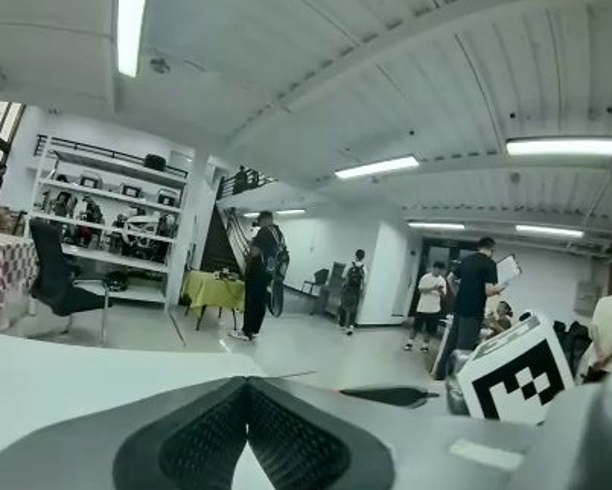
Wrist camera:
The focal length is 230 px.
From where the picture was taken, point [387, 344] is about 410.2 cm away.
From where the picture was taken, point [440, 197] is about 446.8 cm away.
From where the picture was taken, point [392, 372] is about 281.5 cm away.
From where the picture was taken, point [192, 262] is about 519.4 cm away.
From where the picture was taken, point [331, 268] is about 554.5 cm away.
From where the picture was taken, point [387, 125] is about 273.4 cm away.
